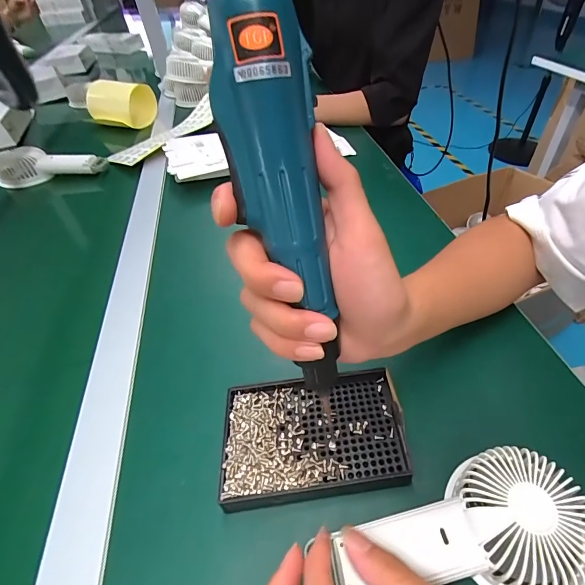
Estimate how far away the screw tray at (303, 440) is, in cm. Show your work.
Opposite edges: (221, 451), (404, 423)
True size ≈ 14.7 cm
Apparent size = √((404 - 221)² + (451 - 423)²) = 185 px
Focal length ≈ 350 px
Distance = focal length × true size / apparent size = 350 × 14.7 / 185 = 27.8 cm
